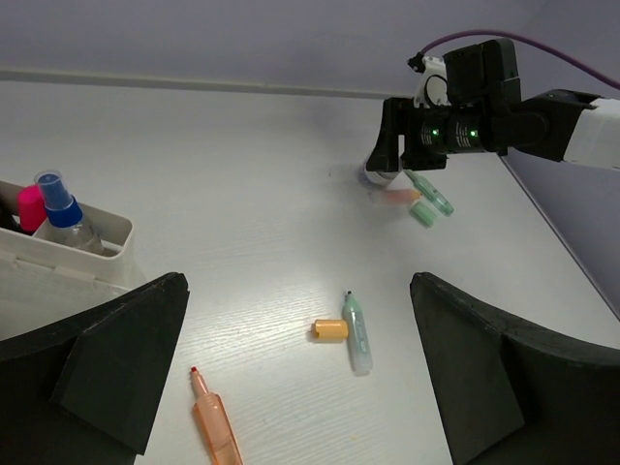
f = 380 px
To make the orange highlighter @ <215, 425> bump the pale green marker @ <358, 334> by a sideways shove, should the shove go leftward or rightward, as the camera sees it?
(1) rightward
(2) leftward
(1)
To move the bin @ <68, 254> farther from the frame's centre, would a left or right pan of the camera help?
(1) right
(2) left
(1)
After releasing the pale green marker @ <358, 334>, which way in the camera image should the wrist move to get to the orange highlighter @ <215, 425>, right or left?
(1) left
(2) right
(1)
